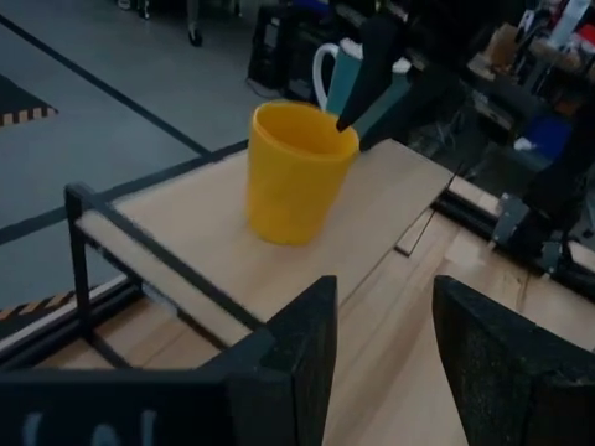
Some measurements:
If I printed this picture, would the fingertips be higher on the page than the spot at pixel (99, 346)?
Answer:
Yes.
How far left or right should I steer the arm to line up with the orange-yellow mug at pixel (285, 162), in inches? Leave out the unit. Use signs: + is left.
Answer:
2.3
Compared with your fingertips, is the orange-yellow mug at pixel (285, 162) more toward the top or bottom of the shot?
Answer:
Top.
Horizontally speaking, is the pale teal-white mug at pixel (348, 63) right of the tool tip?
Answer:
No.
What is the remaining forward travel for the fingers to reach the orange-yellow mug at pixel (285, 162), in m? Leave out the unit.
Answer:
0.191
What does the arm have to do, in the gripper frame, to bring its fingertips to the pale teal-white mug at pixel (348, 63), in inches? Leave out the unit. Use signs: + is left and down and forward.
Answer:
0.7, -3.0, 16.0
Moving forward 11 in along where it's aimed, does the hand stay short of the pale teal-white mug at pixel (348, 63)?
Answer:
Yes.
